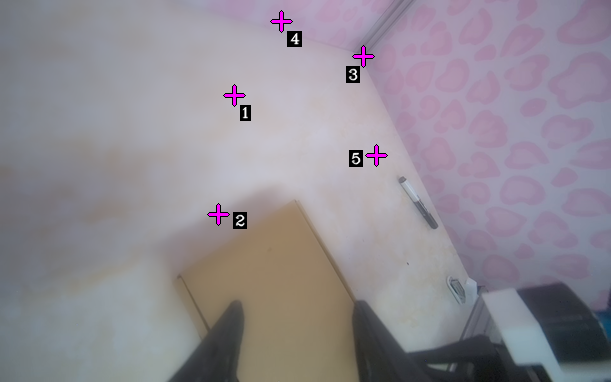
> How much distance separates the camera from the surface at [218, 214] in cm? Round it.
26
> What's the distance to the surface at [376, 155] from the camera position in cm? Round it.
51
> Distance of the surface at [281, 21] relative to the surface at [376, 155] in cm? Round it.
36
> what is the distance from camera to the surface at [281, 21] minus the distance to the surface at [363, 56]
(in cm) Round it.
-19
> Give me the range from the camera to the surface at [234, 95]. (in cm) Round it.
34
